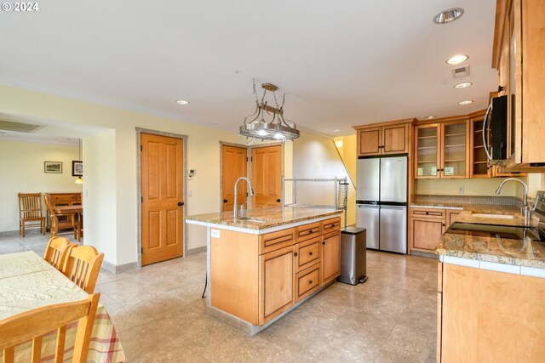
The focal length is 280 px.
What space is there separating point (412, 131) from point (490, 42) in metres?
2.76

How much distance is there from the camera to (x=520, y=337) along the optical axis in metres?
1.27

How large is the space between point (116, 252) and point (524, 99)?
173 inches

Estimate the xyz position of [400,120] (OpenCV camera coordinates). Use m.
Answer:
(2.19, -1.05, 4.73)

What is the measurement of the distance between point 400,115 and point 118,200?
4.43 m

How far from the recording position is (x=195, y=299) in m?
2.98

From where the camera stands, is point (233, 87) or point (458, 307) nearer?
point (458, 307)

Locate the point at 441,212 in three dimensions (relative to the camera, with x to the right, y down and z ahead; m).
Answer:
(2.73, 0.50, 4.46)

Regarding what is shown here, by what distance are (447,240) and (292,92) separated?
234cm

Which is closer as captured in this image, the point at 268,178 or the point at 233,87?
the point at 233,87

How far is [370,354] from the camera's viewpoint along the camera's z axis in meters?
2.03

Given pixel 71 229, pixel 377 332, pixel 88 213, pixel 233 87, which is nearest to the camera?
pixel 377 332

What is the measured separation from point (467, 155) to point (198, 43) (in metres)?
4.47

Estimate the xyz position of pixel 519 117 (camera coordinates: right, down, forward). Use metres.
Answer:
(1.10, -0.28, 1.23)

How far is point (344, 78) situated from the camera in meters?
2.89

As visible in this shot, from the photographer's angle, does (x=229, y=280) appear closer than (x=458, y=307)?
No

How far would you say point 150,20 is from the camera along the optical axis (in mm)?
1875

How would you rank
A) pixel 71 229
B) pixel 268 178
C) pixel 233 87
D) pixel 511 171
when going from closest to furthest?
pixel 511 171 < pixel 233 87 < pixel 268 178 < pixel 71 229

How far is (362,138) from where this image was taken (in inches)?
205

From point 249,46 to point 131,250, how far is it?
330 centimetres

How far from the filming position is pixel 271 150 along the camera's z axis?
218 inches

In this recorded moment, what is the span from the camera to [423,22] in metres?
1.89

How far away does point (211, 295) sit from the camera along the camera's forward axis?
2.56 m
